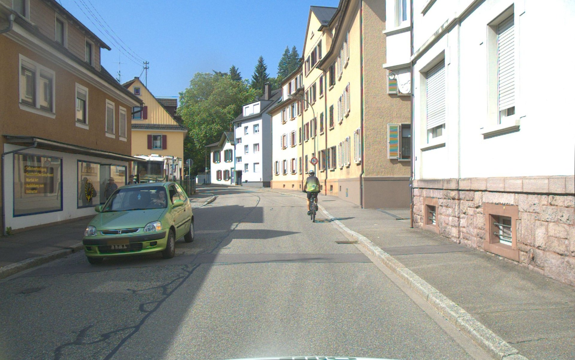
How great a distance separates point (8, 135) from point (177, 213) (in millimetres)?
6051

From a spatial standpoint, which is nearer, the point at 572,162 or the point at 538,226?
the point at 572,162

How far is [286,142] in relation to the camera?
55.0 metres

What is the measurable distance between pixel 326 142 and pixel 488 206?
28789mm

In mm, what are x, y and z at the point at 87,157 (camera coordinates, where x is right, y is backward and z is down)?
(-7914, -18672, -710)

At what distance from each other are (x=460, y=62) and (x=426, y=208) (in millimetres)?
3807

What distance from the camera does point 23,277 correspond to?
8685 mm

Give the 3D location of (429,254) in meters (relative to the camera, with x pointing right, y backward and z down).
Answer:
(2.48, -8.74, 1.33)

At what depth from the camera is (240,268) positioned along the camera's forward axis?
832cm

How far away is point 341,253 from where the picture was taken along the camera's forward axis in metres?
10.0

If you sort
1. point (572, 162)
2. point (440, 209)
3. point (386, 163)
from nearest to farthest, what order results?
point (572, 162) < point (440, 209) < point (386, 163)

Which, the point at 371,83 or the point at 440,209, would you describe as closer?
the point at 440,209

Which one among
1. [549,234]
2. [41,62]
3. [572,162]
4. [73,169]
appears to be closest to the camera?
[572,162]

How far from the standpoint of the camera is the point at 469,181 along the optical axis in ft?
30.6

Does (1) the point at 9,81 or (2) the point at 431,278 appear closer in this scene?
(2) the point at 431,278

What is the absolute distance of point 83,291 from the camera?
23.1ft

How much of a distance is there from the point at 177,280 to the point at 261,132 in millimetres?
65786

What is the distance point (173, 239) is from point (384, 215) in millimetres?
10561

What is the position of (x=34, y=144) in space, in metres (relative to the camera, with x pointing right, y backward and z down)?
(-7.38, -13.83, -0.88)

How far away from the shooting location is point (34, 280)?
328 inches

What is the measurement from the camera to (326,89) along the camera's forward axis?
122ft

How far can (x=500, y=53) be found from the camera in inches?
333

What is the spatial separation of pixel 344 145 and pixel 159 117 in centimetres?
2391
